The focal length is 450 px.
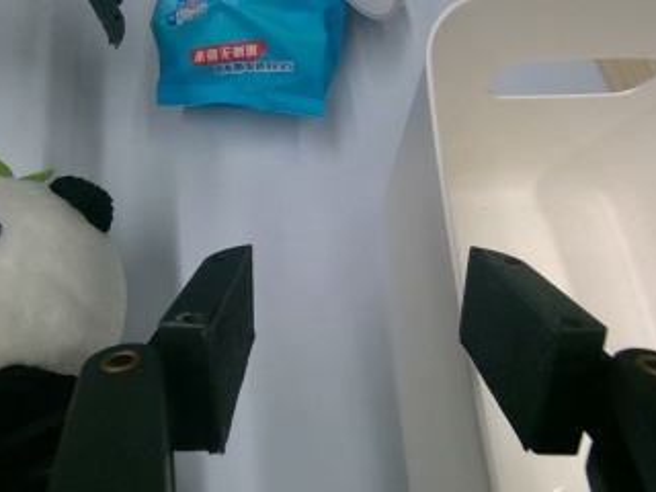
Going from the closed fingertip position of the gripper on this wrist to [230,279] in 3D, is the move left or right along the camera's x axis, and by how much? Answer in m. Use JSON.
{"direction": "left", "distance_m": 0.024}

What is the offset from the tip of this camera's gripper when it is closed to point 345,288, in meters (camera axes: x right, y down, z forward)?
(0.005, 0.020, 0.169)

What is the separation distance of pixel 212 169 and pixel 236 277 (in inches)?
9.22

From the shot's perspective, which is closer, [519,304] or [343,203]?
[519,304]

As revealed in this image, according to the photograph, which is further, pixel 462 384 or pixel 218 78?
pixel 218 78

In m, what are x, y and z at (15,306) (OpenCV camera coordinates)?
(-0.125, 0.024, 0.173)

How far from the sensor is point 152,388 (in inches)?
2.36

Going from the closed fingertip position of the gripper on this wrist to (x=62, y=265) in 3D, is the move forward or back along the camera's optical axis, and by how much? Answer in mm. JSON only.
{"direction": "forward", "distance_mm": 78}

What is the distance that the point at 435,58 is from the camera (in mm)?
186

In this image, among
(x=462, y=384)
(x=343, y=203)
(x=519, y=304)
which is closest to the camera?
(x=519, y=304)

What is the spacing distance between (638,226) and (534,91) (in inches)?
4.94

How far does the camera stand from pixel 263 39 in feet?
0.88

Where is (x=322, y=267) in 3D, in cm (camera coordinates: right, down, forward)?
(-0.4, 1.4, 28.5)

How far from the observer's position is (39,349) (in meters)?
0.18

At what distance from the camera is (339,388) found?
26.0 centimetres

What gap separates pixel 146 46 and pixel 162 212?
0.470 ft

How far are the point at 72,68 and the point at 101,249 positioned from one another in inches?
7.72

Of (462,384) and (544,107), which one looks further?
(544,107)

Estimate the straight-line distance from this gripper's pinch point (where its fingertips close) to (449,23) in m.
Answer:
0.11

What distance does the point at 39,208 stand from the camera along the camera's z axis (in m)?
0.20

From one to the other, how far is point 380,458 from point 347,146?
201 millimetres

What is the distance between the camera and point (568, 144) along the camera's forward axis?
0.904ft

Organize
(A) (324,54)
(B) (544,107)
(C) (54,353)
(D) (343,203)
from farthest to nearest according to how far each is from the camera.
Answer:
(D) (343,203), (A) (324,54), (B) (544,107), (C) (54,353)

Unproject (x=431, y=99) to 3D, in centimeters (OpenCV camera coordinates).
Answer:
(3.5, -5.0, 15.2)

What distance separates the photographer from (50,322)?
18.1 cm

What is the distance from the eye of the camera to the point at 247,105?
288mm

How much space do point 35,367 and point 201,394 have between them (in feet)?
0.49
